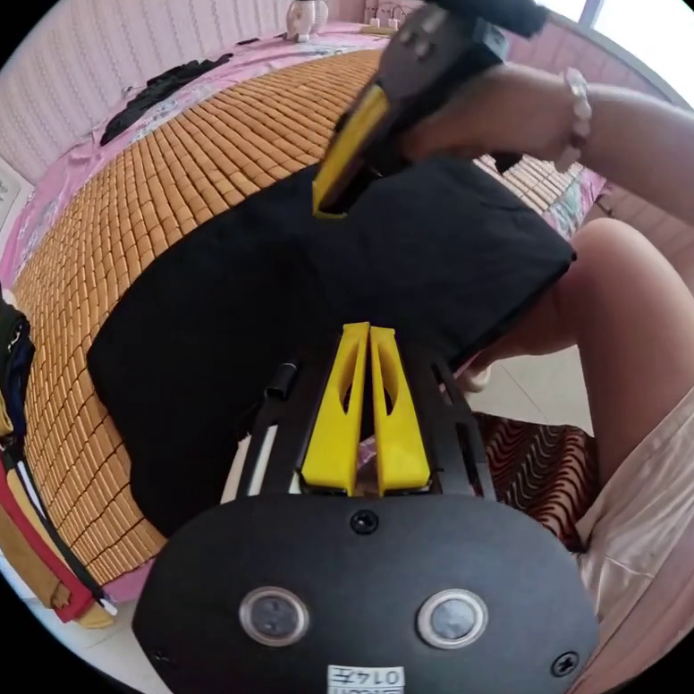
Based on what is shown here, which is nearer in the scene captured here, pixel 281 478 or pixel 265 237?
pixel 281 478

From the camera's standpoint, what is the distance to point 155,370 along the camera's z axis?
0.25 metres

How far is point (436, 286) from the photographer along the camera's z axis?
251 mm

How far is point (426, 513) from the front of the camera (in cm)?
4.9

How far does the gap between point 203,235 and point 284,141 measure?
0.25 metres

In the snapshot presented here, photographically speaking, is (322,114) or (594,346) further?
(322,114)

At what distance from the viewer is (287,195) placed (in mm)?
302

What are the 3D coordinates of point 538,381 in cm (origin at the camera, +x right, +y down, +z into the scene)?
(75.7, 15.4, 82.0)

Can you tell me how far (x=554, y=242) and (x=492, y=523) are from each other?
14.10 inches

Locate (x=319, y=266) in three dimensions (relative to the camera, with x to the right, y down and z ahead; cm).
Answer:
(-3.1, -8.7, 26.4)

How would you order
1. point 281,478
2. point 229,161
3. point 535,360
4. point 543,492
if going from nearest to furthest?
point 281,478 < point 543,492 < point 229,161 < point 535,360

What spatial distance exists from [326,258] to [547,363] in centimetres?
104.1

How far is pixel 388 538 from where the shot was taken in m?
0.05

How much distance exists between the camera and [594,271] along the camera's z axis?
0.22 m

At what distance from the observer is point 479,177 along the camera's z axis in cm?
29.0

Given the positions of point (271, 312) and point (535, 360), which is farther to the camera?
point (535, 360)

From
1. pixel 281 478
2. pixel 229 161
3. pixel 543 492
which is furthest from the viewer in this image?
pixel 229 161

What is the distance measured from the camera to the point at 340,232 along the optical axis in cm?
27.4

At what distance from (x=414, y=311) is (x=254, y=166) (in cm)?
36.9

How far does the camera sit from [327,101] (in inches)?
16.12

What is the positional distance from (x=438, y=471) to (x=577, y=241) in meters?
0.42

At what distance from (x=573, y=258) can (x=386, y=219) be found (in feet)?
0.87

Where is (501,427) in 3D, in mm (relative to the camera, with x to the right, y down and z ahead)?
(281, 156, 401)
